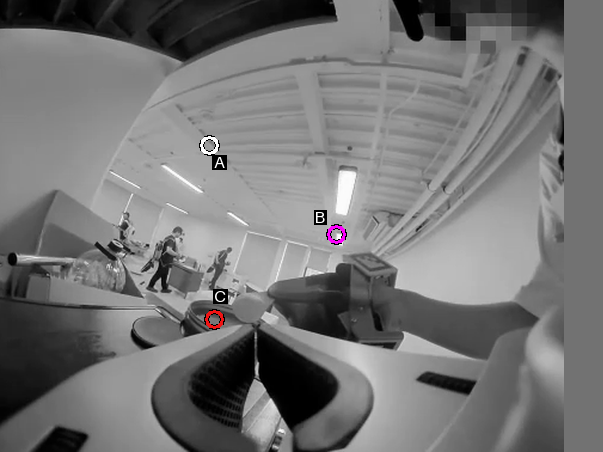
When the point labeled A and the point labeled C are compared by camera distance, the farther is the point labeled A.
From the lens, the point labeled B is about 4.04 meters away.
